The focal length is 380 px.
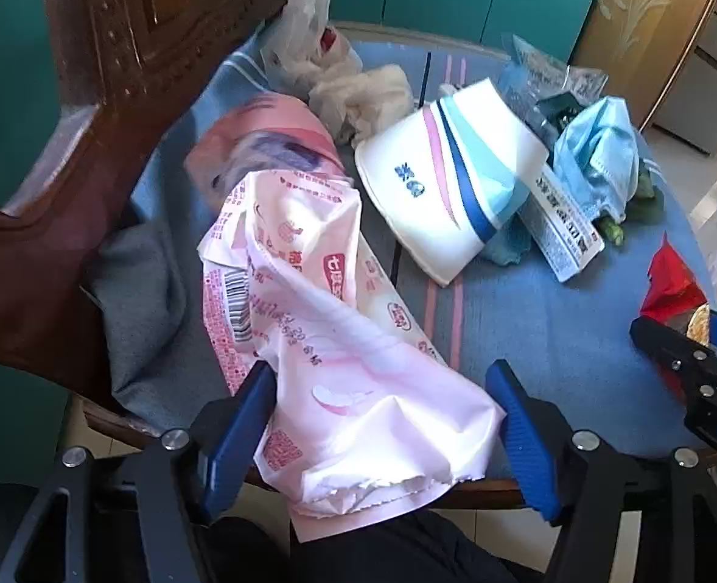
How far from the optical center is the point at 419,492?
0.10m

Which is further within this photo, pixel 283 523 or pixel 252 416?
pixel 283 523

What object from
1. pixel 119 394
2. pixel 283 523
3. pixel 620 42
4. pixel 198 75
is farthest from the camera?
pixel 620 42

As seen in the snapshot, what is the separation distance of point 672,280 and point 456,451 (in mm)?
149

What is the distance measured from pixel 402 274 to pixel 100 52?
180mm

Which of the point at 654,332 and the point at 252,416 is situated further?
the point at 654,332

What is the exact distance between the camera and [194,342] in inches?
6.48

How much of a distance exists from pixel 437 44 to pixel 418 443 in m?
1.62

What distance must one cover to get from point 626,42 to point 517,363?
1.43m

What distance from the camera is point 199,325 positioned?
171 mm

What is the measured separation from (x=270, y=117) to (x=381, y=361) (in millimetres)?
134

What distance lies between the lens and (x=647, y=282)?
201 mm

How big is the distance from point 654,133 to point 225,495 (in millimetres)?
1991

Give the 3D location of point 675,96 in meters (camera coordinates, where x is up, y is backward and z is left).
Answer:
(0.870, -1.057, -1.437)

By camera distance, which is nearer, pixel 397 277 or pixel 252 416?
pixel 252 416

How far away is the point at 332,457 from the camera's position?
100 millimetres

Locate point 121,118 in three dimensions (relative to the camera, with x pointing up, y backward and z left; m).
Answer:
(0.071, -0.122, 0.102)

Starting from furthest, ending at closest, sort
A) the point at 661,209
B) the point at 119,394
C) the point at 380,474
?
the point at 661,209
the point at 119,394
the point at 380,474

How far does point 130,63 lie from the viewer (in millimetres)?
118

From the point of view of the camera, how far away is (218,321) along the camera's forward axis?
0.13 m

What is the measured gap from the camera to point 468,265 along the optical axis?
0.653 ft

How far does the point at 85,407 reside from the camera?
0.15 meters

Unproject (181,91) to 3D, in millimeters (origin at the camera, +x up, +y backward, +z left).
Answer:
(104, -161, 95)
